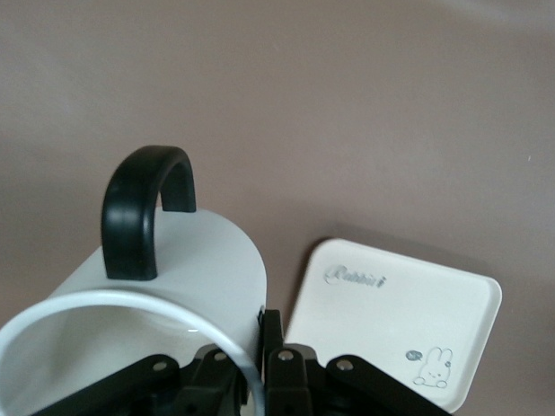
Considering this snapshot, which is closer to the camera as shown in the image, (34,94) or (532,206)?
(34,94)

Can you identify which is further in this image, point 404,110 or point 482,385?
point 482,385

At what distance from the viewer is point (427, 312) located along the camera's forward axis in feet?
1.603

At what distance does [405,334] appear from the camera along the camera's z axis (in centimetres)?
48.6

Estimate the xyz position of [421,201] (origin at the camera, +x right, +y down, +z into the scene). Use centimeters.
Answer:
(19.4, -0.8, 46.4)

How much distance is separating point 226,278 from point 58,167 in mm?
332

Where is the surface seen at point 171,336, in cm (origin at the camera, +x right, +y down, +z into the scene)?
(-5.7, 6.9, 18.7)

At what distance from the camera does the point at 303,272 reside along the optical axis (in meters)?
0.444

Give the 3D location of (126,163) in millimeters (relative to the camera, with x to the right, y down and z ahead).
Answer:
(-46, -13, 106)

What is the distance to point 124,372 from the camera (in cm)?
10.8

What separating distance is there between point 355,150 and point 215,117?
0.174 metres

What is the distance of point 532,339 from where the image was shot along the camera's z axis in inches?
21.25

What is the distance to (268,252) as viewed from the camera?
1.413ft

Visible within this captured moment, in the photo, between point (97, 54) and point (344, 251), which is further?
point (344, 251)

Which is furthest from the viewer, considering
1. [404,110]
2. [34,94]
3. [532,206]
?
[532,206]

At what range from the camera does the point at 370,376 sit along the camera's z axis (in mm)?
105

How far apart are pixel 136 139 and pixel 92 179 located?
0.063 meters

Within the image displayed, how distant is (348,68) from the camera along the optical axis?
0.418m

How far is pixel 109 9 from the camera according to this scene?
14.15 inches

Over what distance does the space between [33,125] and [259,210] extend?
10.03 inches

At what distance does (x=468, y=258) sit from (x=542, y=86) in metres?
0.258

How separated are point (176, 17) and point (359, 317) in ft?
1.395

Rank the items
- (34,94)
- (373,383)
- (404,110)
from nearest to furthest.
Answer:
(373,383)
(34,94)
(404,110)
